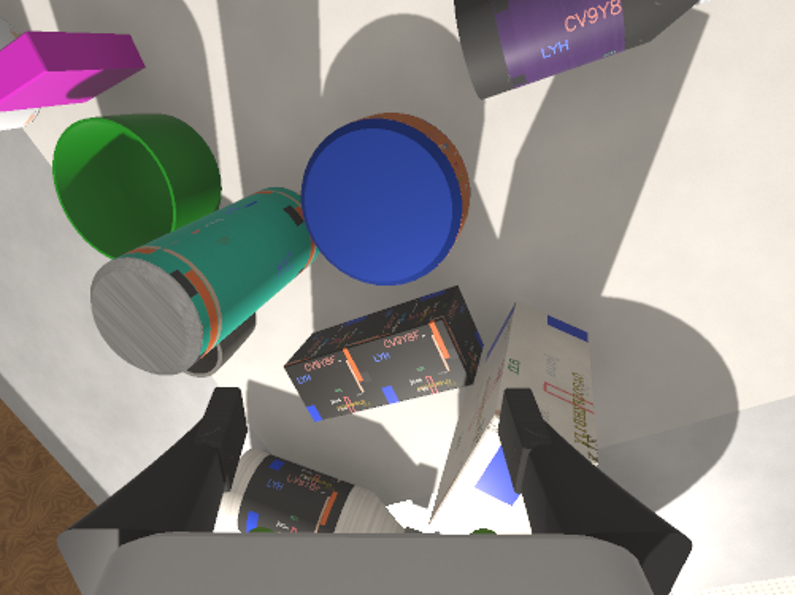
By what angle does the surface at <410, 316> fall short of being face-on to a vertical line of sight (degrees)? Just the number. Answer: 90
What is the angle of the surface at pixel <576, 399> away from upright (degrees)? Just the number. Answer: 0
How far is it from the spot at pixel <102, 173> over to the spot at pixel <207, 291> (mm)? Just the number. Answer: 174
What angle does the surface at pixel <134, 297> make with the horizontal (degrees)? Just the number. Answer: 0
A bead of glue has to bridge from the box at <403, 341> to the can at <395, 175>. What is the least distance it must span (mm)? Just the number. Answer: 19
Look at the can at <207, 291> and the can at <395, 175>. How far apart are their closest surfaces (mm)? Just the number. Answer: 5
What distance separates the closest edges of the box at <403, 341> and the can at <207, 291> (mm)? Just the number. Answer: 42
